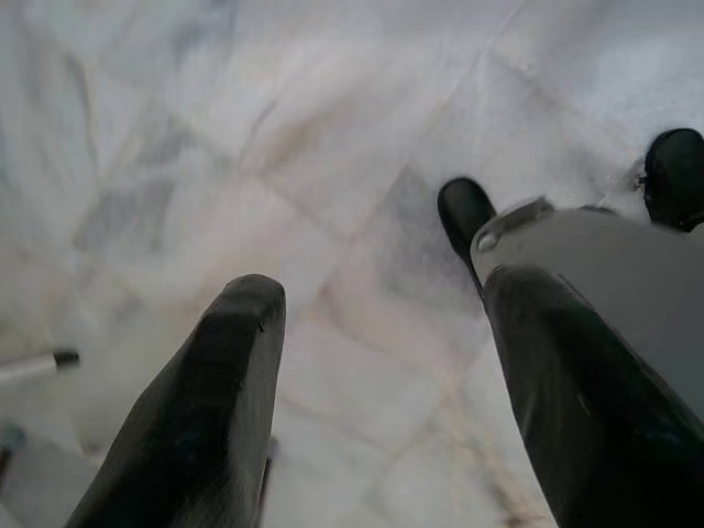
Tell me how far it is between the spot at pixel (417, 395) and the spot at pixel (579, 343). Measure in centimetres. Leave out the unit.
64.2
Depth estimate for the spot at pixel (224, 358), please. Measure in centimetres. Leave out the unit.
6.6
Depth to the spot at pixel (634, 169), please. Measure in centimetres. Leave out the unit.
58.4
Is it the case that the spot at pixel (417, 395) is closer to the camera than the spot at pixel (579, 343)?
no
Which is nearer to the camera, would you say: the spot at pixel (636, 140) or the spot at pixel (497, 499)?
spot at pixel (636, 140)
The spot at pixel (149, 256) is how far from the camera, in centimetres? Leave out the unit.
68.8
Distance between the spot at pixel (634, 169) and the spot at pixel (224, 358) please
Measure in centimetres. Leave out the unit.
65.9
